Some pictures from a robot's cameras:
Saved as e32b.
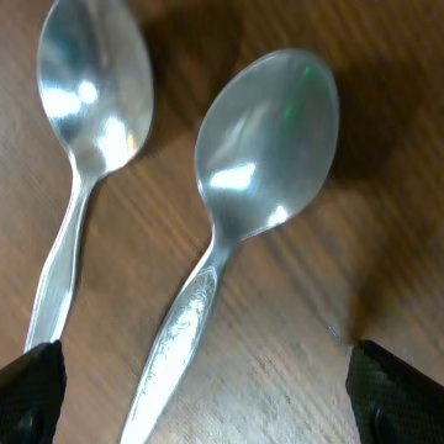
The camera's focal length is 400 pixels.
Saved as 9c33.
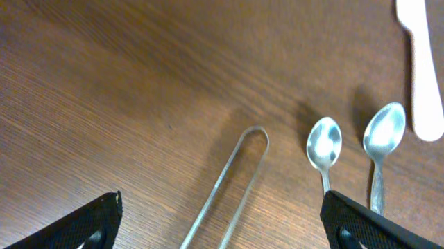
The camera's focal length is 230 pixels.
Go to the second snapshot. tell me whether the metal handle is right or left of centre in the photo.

Right.

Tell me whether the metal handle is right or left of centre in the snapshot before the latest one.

Left.

